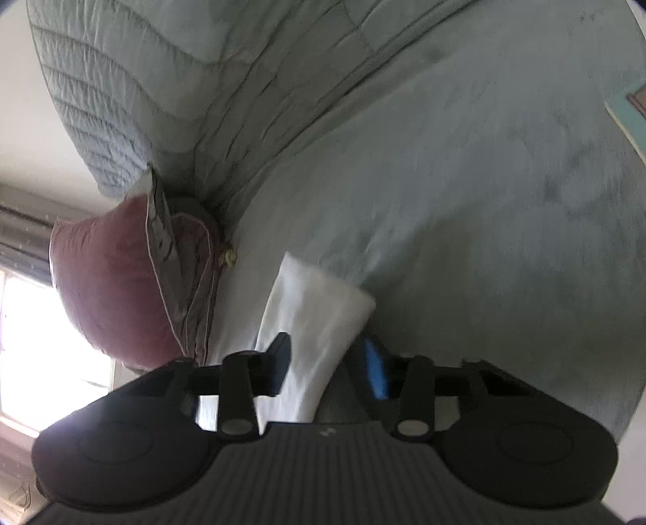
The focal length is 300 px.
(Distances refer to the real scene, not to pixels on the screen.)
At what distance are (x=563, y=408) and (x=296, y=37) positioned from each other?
330 millimetres

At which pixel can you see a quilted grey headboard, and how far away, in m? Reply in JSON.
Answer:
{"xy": [161, 81], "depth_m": 0.302}

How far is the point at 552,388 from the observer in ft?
0.275

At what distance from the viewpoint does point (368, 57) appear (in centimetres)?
21.8

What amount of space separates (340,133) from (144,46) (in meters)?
0.290

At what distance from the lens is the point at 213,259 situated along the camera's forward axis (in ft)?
2.305

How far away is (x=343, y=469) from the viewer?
4.6cm

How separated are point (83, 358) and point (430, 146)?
2.692 meters

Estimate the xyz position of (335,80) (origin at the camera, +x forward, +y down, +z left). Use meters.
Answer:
(0.259, -0.188, -0.010)

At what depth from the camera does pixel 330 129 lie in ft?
0.943

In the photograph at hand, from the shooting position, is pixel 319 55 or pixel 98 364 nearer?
pixel 319 55

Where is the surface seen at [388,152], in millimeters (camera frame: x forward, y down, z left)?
(209, -87, -46)

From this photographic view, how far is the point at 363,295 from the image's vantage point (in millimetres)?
160

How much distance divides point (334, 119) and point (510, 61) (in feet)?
0.644

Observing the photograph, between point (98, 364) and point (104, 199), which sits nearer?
point (104, 199)

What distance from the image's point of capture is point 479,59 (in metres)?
0.135

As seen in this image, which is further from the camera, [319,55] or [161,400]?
[319,55]

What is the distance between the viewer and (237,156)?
477 millimetres
